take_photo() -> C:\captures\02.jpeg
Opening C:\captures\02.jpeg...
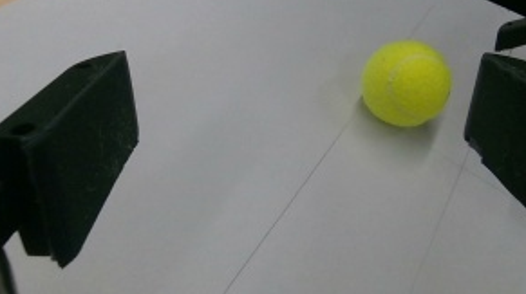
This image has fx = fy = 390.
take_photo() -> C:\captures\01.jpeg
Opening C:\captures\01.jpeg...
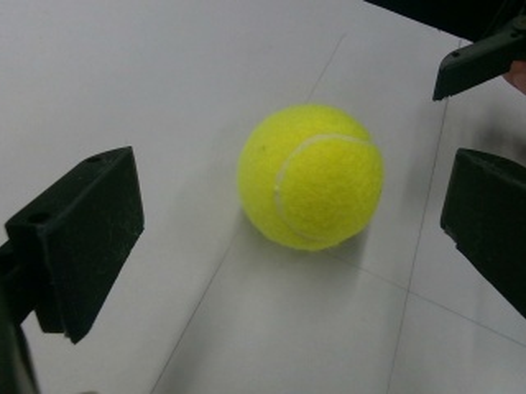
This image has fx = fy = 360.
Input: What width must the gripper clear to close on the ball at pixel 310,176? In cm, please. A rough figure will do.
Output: The real width of the ball at pixel 310,176 is roughly 6 cm.
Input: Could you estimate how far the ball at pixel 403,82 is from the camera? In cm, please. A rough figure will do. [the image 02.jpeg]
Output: From the look of it, the ball at pixel 403,82 is 28 cm from the camera.
